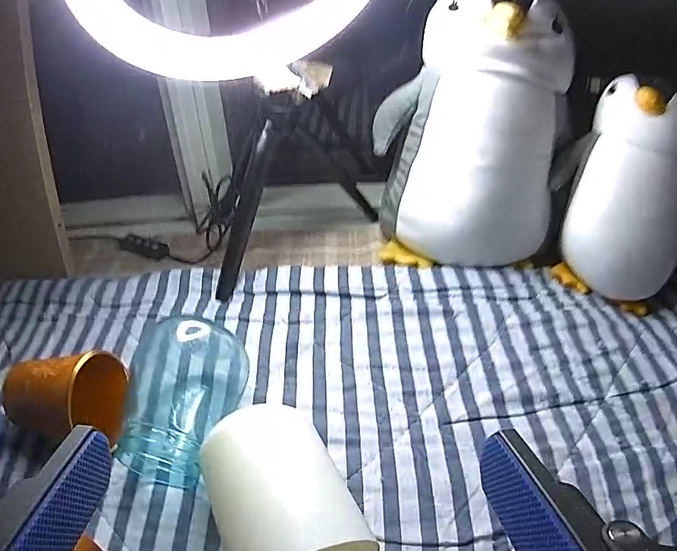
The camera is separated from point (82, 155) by 54cm.
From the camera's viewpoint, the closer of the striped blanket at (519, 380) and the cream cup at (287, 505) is the cream cup.
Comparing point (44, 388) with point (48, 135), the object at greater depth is point (48, 135).
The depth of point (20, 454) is 28cm.
